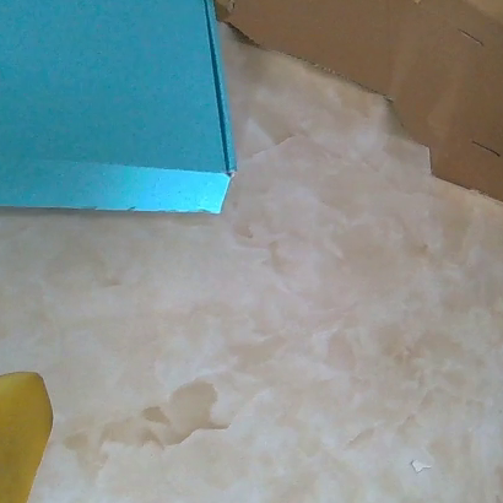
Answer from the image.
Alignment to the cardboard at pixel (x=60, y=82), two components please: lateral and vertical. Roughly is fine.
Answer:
108 mm to the left and 32 mm up
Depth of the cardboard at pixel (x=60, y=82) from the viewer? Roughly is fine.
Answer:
232 mm
